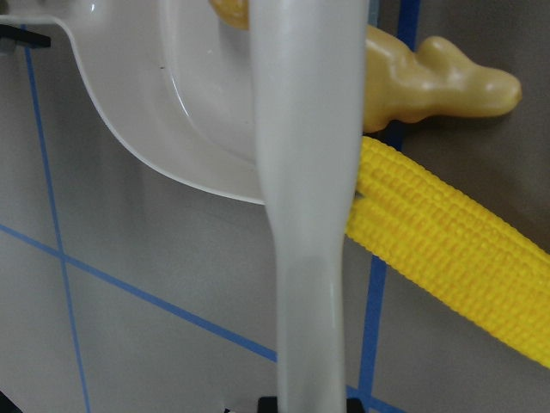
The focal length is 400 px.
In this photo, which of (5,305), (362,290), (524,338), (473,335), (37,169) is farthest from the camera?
(5,305)

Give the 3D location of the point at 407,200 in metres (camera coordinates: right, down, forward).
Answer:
(0.059, -0.002, 0.179)

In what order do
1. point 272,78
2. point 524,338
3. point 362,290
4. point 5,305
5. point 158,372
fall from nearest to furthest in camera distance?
1. point 272,78
2. point 524,338
3. point 362,290
4. point 158,372
5. point 5,305

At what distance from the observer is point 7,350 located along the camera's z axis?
715 millimetres

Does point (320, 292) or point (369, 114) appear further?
point (369, 114)

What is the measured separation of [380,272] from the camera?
250mm

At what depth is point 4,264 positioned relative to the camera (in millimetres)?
615

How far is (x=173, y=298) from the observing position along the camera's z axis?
385mm

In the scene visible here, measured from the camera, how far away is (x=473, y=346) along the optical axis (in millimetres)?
228

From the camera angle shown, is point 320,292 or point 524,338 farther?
point 524,338

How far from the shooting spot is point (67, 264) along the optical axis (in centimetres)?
49.4

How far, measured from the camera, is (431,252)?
178 millimetres

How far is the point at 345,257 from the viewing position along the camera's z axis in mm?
262

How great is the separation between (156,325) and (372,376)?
9.26 inches

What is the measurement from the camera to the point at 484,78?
0.576ft

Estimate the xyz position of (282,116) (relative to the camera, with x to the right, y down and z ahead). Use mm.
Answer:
(2, -27, 120)

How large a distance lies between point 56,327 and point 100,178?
28.7cm

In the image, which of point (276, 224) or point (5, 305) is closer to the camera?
point (276, 224)

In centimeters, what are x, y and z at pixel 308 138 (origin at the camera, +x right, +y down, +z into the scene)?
(1.0, -2.0, 11.9)

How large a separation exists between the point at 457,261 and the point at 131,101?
8.50 inches

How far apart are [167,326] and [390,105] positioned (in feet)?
1.042

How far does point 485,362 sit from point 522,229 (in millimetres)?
83

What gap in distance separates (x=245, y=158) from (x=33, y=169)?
13.76 inches
